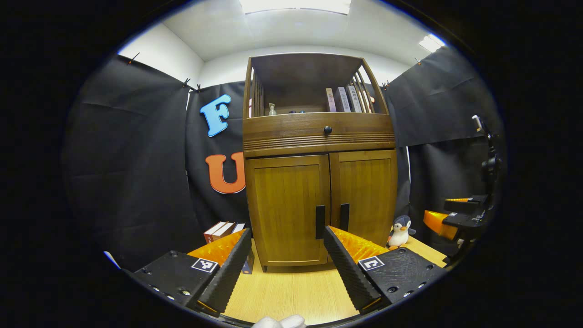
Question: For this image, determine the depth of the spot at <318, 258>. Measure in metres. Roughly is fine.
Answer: about 0.46 metres

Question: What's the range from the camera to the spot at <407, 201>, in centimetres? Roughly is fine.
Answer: about 92 centimetres

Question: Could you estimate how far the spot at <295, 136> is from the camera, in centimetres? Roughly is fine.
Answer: about 44 centimetres

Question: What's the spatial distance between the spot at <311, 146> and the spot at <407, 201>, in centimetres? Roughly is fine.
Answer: about 115 centimetres

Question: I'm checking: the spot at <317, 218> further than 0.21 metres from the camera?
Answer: yes

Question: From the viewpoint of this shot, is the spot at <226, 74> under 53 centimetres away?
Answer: no

